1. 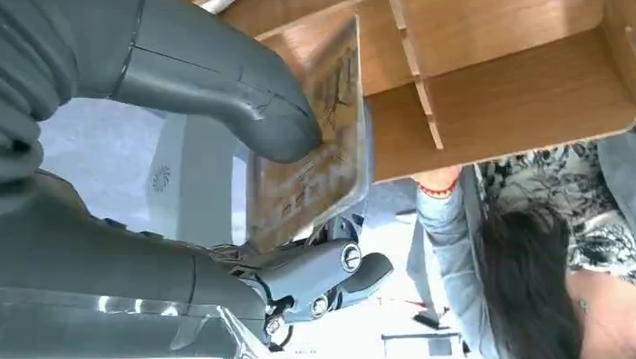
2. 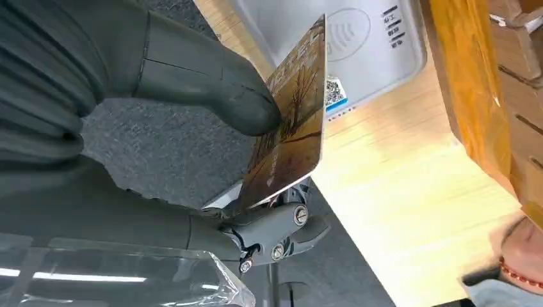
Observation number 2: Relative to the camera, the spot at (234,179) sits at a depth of 1159 millimetres.
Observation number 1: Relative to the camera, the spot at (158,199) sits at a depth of 1165 millimetres.
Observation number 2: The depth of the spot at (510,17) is 114 millimetres.
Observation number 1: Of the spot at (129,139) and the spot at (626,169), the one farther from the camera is the spot at (129,139).
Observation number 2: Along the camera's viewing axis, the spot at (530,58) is 115 millimetres out.
